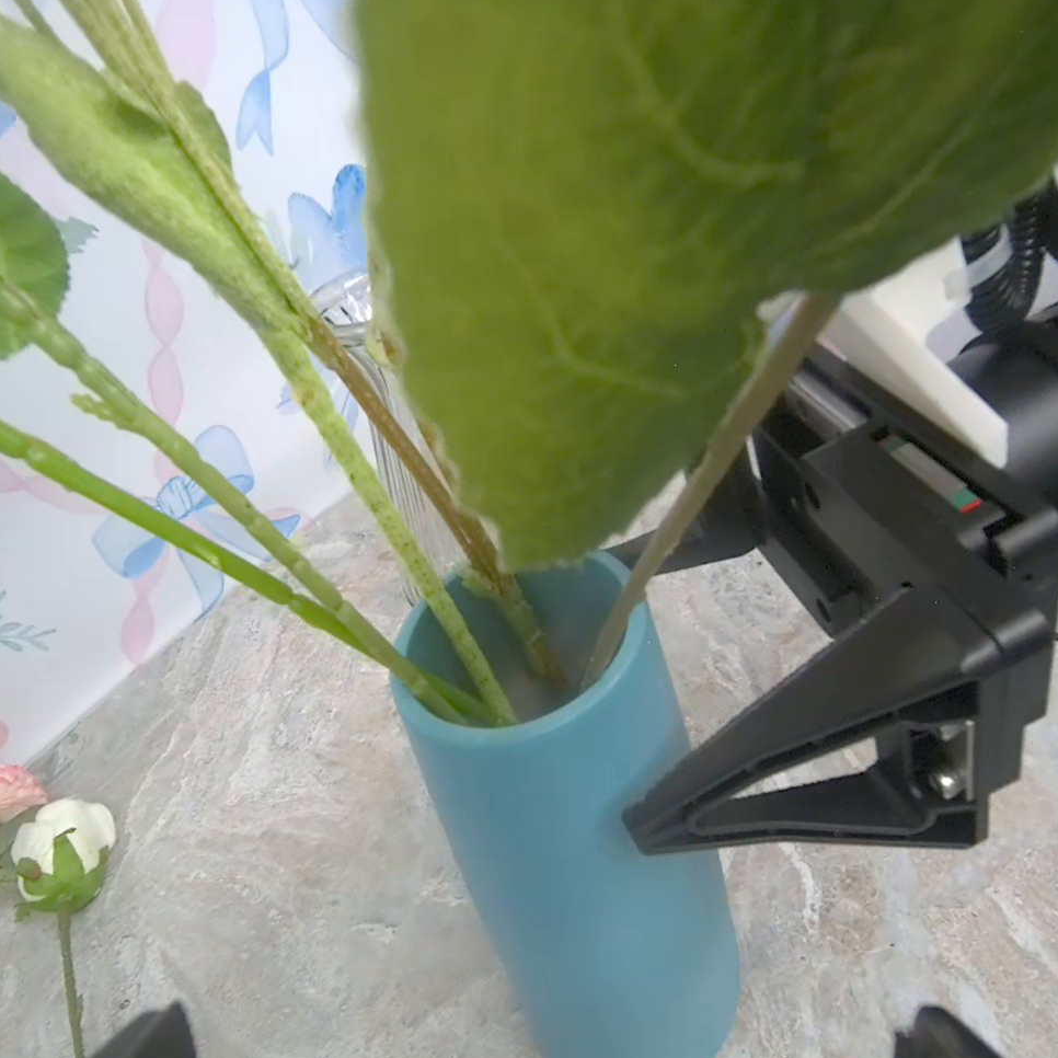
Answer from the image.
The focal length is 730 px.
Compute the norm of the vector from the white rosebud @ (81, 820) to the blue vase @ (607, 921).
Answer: 370 mm.
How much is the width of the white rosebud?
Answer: 51 mm.
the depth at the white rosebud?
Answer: 440 mm.
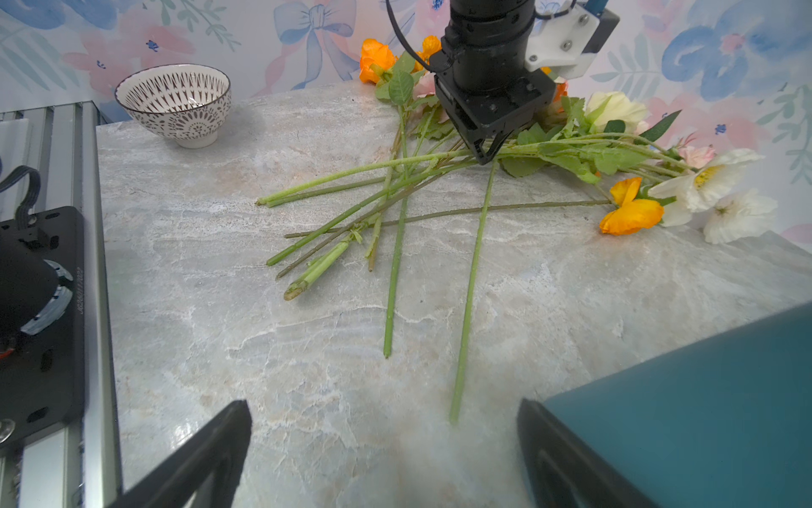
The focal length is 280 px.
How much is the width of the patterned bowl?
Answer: 116 mm.
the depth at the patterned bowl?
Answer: 362 mm.
